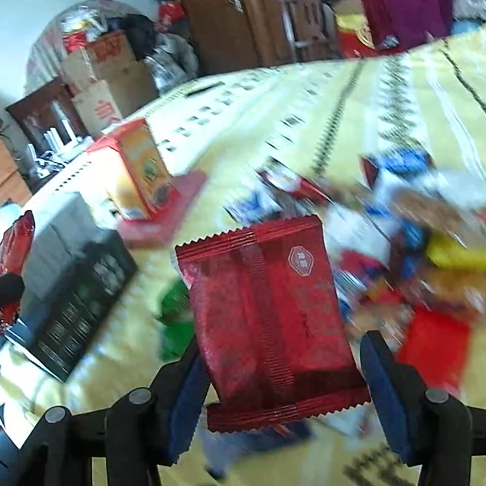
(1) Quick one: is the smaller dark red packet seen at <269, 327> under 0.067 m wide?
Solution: Yep.
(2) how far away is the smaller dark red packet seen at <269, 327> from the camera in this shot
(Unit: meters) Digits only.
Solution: 0.101
